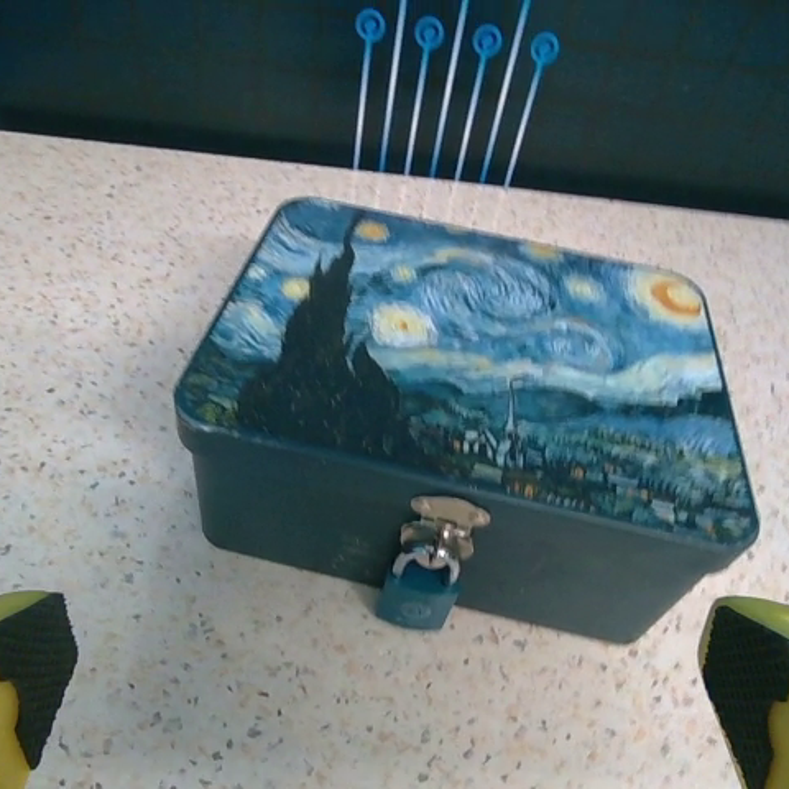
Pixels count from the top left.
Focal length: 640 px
Operator: How far must you still advance to be level with the padlock at 418,595 in inches? Use a full sentence.
Robot: The forward distance from the fingertips along the tool axis to the padlock at 418,595 is 3.5 in.
Operator: Is the painted box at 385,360 positioned less than 7 in from the arm's fingertips? Return a boolean.
Robot: true
Operator: Which way is the padlock at 418,595, left or right of the gripper jaws? Use a full sentence.
Robot: The padlock at 418,595 is positioned to the gripper's right.
